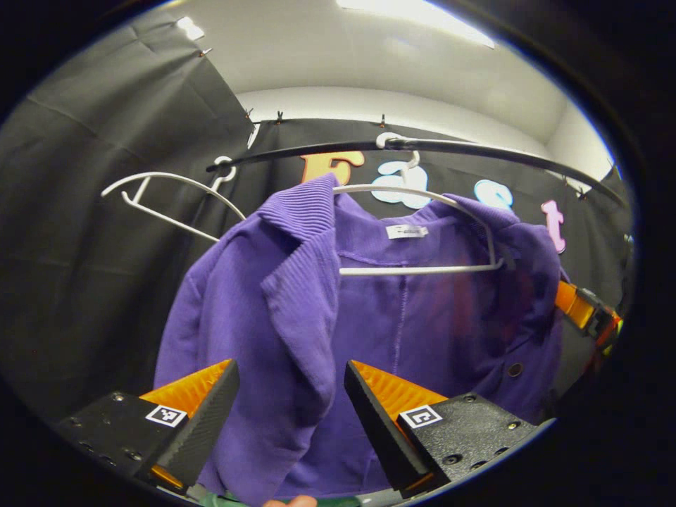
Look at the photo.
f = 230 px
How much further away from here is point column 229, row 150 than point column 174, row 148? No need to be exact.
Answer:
11in.
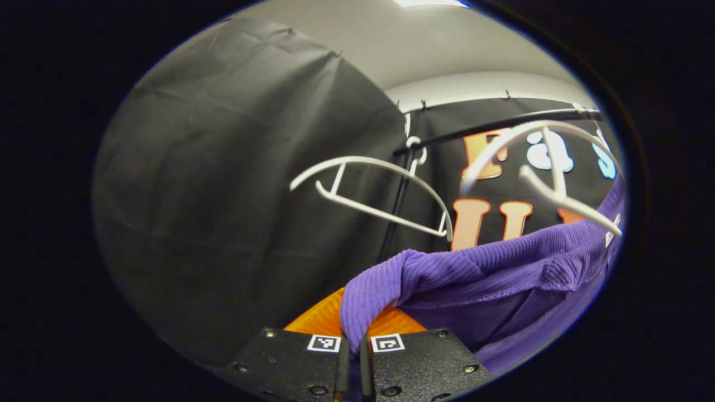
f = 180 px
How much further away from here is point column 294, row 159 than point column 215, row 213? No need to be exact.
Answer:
6in.
